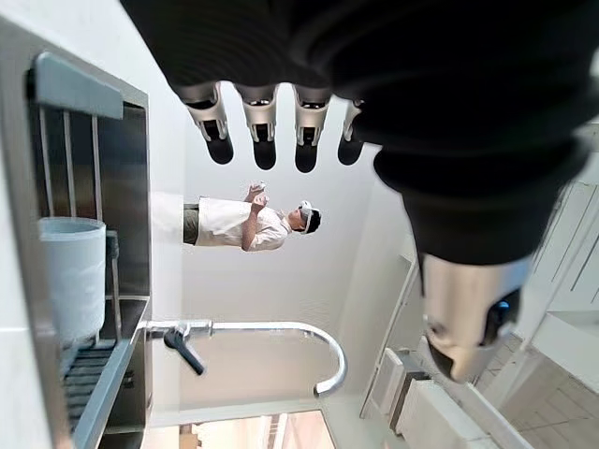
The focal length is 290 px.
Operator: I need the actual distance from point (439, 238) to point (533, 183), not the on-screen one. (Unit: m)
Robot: 0.028
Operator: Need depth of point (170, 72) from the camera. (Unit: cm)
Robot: 8.8
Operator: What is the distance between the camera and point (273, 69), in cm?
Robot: 8.0
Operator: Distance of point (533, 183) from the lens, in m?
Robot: 0.063
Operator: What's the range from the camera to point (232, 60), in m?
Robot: 0.077
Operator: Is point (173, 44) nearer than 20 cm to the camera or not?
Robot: yes
